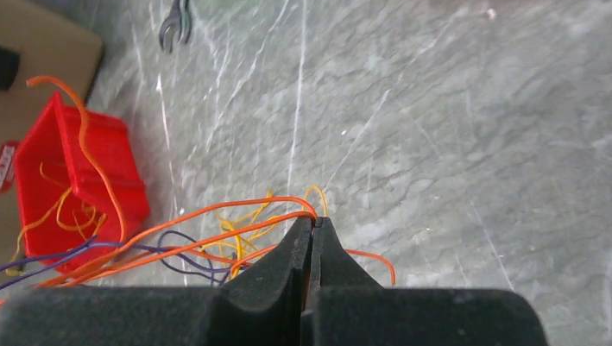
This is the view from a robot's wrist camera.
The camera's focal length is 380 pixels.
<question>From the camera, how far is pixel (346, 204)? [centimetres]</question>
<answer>28.3</answer>
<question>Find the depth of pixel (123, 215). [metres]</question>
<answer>0.390</answer>
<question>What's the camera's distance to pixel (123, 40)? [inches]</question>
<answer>20.7</answer>
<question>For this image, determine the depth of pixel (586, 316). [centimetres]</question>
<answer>18.7</answer>
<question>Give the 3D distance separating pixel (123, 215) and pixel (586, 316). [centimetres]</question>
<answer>39.2</answer>
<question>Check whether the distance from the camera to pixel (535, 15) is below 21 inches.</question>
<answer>Yes.</answer>
